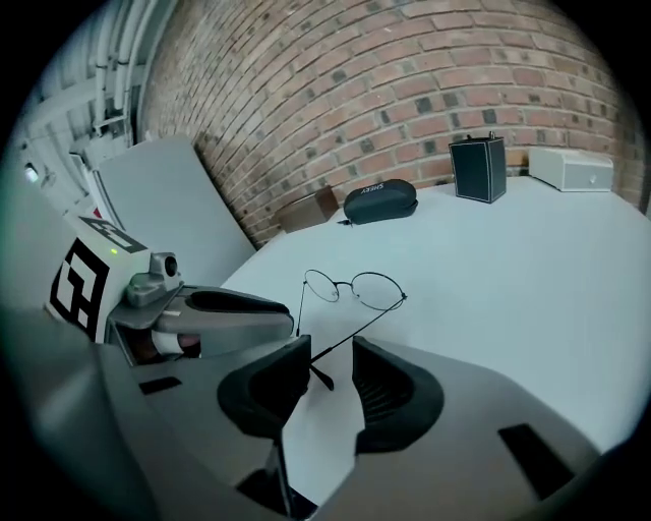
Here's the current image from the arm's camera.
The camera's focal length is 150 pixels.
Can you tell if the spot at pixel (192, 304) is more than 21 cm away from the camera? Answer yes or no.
no
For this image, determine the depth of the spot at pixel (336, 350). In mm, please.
147 mm
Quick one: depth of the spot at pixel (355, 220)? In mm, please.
349 mm
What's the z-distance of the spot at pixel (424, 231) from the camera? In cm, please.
23.4 cm
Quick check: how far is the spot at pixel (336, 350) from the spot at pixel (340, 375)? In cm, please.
2.8 cm
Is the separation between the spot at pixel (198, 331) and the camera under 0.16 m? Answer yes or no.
yes
